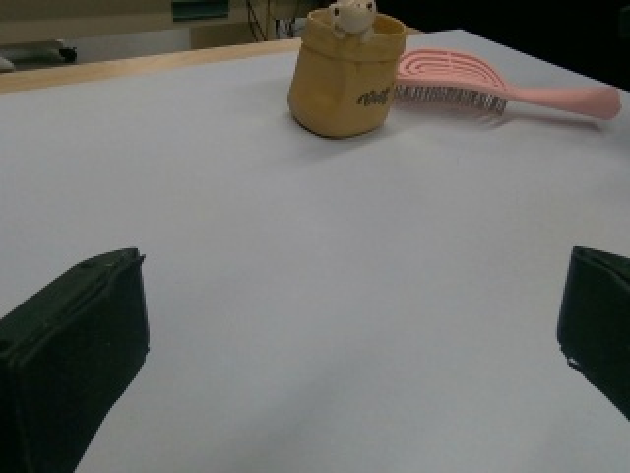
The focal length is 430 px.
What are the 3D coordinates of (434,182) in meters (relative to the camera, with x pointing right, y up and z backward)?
(0.085, 0.039, -0.306)

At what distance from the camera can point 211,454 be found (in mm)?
146

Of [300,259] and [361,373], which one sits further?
[300,259]

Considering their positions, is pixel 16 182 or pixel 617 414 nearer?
pixel 617 414

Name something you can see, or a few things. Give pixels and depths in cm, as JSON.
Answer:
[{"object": "pouch", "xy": [345, 75], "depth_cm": 30.2}, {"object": "brush", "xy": [481, 89], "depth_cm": 38.8}]

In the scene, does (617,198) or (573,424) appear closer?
(573,424)

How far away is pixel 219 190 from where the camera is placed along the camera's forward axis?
0.265m

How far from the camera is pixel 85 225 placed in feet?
0.736

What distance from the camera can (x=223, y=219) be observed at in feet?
0.799

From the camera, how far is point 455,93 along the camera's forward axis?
42.1 centimetres

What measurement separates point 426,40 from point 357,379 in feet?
1.800

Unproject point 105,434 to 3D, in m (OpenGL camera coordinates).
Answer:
(-0.073, -0.069, -0.146)

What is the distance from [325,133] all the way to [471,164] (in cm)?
11.6

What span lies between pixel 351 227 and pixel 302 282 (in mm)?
56

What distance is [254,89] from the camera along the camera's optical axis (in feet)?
1.282

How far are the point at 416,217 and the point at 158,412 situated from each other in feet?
0.602

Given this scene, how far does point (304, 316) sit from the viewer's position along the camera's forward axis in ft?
0.648

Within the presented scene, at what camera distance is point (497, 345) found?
200mm
